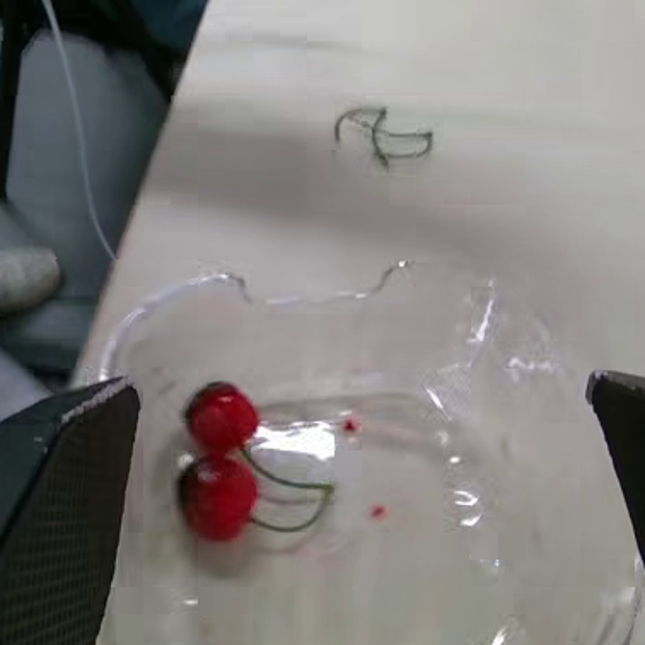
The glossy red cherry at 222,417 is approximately 2.5 cm in width.
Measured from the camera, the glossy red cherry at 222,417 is 25.6 cm away.
